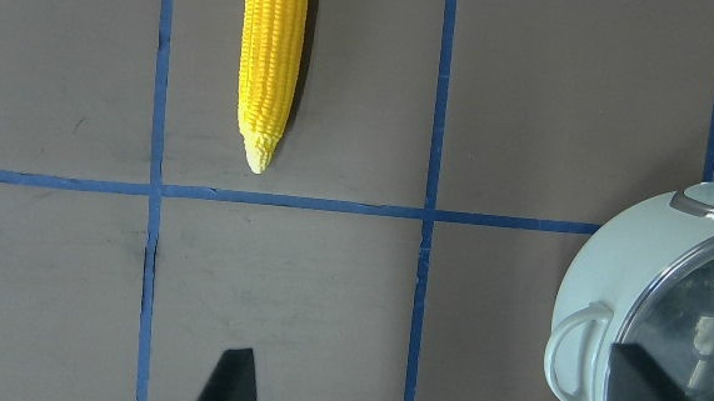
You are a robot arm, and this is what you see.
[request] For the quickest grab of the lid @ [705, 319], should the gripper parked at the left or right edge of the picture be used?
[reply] right
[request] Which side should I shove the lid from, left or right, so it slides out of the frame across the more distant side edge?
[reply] right
